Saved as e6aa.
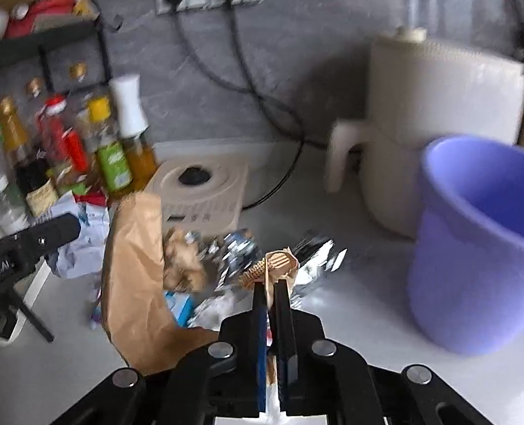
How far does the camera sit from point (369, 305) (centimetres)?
31.3
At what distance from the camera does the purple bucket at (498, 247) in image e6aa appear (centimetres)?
15.3
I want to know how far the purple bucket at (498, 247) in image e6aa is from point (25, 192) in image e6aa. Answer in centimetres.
55.6
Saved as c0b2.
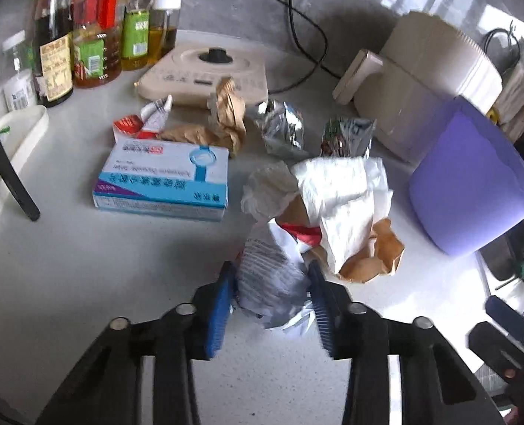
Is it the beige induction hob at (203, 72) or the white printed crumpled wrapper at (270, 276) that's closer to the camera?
white printed crumpled wrapper
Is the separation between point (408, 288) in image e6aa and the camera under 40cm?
Yes.
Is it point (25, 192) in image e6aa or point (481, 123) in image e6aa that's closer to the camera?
point (481, 123) in image e6aa
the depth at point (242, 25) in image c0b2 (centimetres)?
32.8
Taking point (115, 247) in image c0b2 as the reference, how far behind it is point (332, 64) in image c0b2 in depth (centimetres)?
25.9
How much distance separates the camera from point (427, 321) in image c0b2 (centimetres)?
6.0
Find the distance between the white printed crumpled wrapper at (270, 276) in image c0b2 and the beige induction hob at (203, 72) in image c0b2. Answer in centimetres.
28.8
